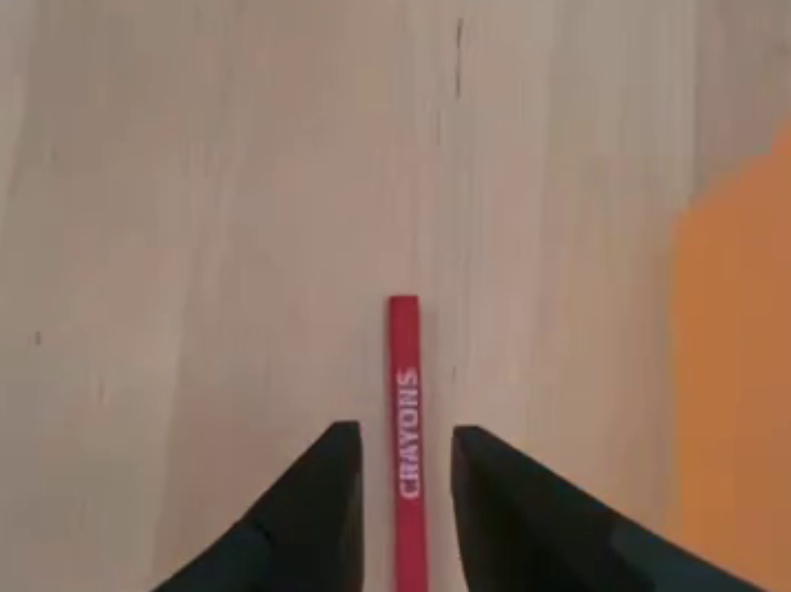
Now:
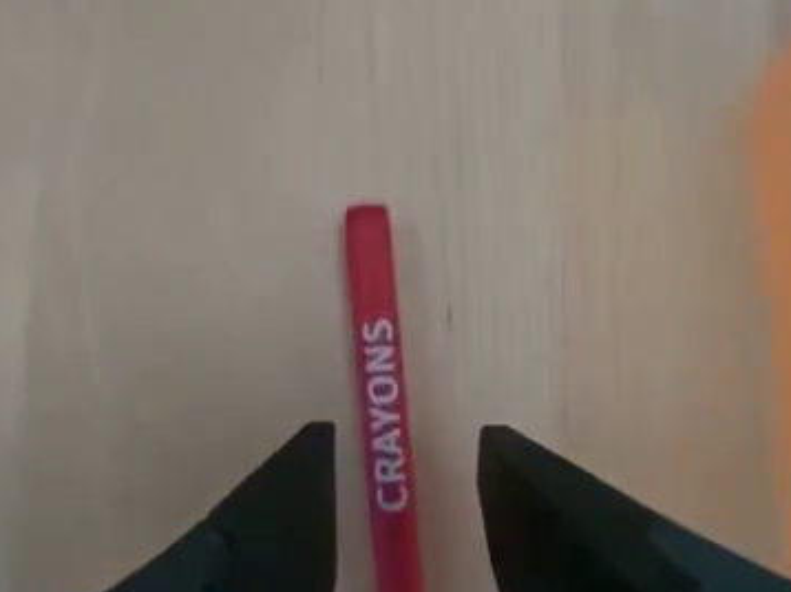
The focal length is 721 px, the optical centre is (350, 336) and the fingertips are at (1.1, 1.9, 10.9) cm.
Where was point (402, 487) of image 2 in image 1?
[416, 483]
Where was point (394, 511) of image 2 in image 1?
[410, 498]
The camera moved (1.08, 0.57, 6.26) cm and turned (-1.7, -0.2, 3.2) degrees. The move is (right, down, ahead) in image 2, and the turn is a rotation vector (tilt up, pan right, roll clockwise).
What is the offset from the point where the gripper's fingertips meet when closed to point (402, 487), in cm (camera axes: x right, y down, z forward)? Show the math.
In image 1: (416, 483)
Lens distortion: small
Without the rotation = (416, 483) rotated by (1.7, 0.2, -3.2) degrees = (426, 457)
Disparity in y = 457 − 487 = -30 px
Pixels from centre = 457 − 336 = 121 px
Depth = (focal length × move down − pixels from centre × move ahead) ÷ disparity = (721 × 0.57 − 121 × 6.26) ÷ (-30) = (410.97 − 757.46) ÷ (-30) = -346.49 ÷ (-30) = 11.5 cm
Right of the camera = (x − centre x) × depth ÷ focal length = (402 − 350) × 11.5 ÷ 721 = 0.8 cm
Down from the camera = (y − centre y) × depth ÷ focal length = (487 − 336) × 11.5 ÷ 721 = 2.4 cm
From the fingertips = (right, down, depth) − fingertips = (0.8, 2.4, 11.5) − (1.1, 1.9, 10.9) = (-0.3, 0.5, 0.6) cm
Is that point where the fingertips would close? yes
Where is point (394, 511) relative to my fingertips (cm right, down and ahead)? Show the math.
In image 1: (410, 498)
Lens distortion: small
Without the rotation = (410, 498) rotated by (1.7, 0.2, -3.2) degrees = (420, 472)
Disparity in y = 472 − 511 = -39 px
Pixels from centre = 472 − 336 = 136 px
Depth = (focal length × move down − pixels from centre × move ahead) ÷ disparity = (721 × 0.57 − 136 × 6.26) ÷ (-39) = (410.97 − 851.36) ÷ (-39) = -440.39 ÷ (-39) = 11.3 cm
Right of the camera = (x − centre x) × depth ÷ focal length = (394 − 350) × 11.3 ÷ 721 = 0.7 cm
Down from the camera = (y − centre y) × depth ÷ focal length = (511 − 336) × 11.3 ÷ 721 = 2.7 cm
From the fingertips = (right, down, depth) − fingertips = (0.7, 2.7, 11.3) − (1.1, 1.9, 10.9) = (-0.4, 0.8, 0.4) cm
Is that point where the fingertips would close? yes
